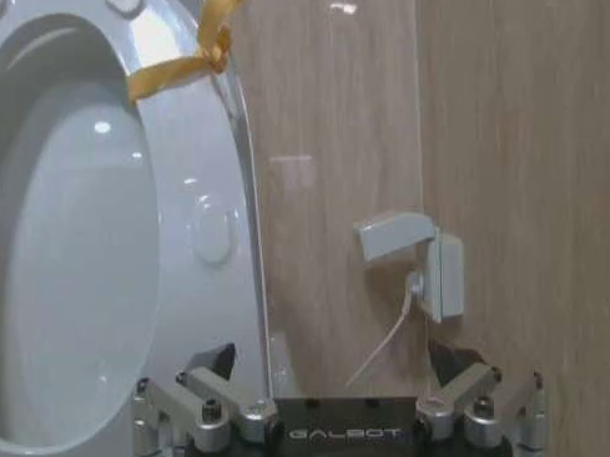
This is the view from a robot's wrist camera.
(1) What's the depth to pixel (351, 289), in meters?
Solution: roughly 0.682 meters
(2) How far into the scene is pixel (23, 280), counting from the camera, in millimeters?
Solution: roughly 412 millimeters
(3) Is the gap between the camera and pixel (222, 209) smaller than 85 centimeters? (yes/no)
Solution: yes
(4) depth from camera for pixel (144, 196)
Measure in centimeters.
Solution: roughly 43.6 centimeters
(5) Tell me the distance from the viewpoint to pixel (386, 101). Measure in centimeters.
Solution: roughly 67.6 centimeters
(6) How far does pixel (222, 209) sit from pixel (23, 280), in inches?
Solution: roughly 9.1 inches
